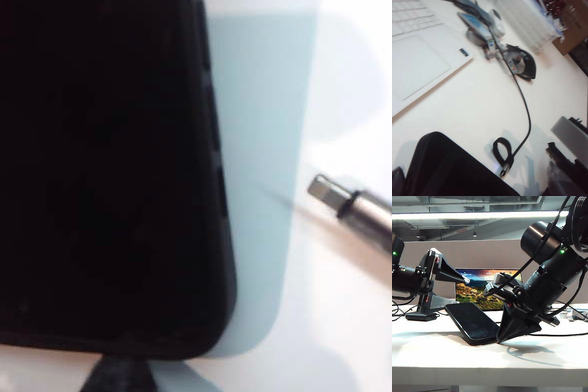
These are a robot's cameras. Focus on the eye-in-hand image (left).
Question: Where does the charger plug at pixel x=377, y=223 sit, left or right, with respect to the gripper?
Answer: Right

